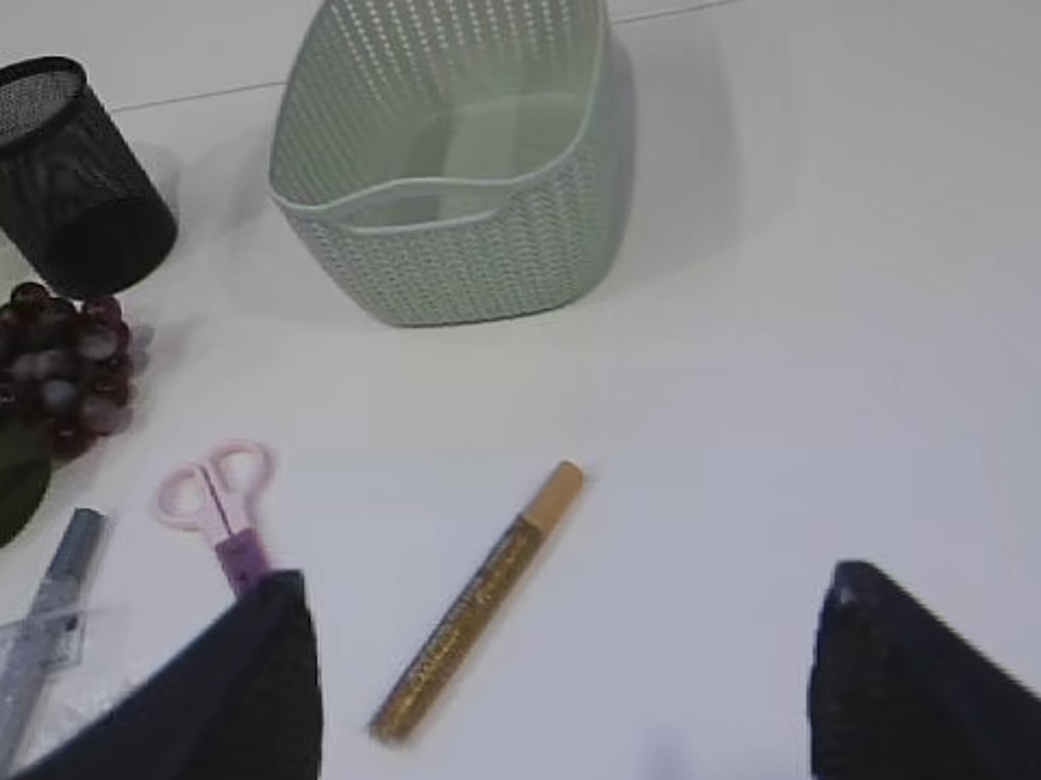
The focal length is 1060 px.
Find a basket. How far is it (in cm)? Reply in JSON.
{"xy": [446, 157], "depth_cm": 59.8}
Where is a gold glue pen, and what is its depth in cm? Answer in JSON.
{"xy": [481, 598], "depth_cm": 40.5}
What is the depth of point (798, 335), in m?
0.468
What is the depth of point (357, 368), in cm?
51.4
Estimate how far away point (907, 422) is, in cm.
42.7
